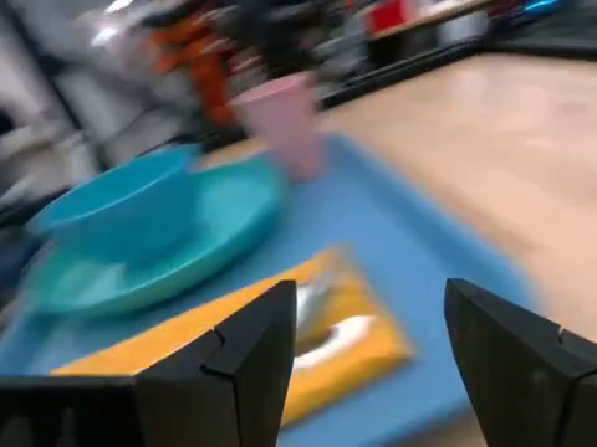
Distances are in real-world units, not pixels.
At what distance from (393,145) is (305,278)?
25.8 centimetres

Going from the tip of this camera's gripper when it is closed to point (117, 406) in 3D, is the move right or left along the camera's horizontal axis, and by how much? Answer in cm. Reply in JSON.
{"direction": "left", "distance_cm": 3.5}

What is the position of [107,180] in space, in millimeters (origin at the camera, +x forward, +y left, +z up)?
(453, 206, 47)

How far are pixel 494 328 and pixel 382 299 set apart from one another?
0.188 meters

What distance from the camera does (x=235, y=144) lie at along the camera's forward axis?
2.394ft

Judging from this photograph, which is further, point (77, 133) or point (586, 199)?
point (77, 133)

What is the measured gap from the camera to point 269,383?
0.253 ft

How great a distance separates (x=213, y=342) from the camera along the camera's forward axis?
70 millimetres

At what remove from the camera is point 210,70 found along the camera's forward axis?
2.453 meters

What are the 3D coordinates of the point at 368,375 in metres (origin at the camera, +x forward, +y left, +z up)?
(0.206, -0.037, -0.079)

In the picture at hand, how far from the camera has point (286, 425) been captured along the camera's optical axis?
0.206 m

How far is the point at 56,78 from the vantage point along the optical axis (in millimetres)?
657

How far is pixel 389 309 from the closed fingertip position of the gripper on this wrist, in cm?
15.4

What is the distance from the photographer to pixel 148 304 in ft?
1.048

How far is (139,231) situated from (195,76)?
7.682 feet

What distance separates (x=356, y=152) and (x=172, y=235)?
0.654 feet

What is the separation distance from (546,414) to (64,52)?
0.774 m

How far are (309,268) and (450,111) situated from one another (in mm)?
346

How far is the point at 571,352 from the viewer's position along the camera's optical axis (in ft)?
0.202

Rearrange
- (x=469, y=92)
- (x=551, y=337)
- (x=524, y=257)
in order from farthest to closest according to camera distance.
(x=469, y=92) → (x=524, y=257) → (x=551, y=337)

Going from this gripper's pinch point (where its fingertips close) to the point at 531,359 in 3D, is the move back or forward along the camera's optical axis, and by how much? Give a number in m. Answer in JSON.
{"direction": "back", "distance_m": 0.044}

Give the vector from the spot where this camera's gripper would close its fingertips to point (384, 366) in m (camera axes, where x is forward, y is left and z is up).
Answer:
(0.099, -0.026, -0.056)

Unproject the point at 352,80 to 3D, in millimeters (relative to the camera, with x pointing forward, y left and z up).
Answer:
(766, -105, 275)

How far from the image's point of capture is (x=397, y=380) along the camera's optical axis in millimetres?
206

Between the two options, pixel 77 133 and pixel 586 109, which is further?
pixel 77 133

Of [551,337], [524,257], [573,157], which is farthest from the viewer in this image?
[573,157]
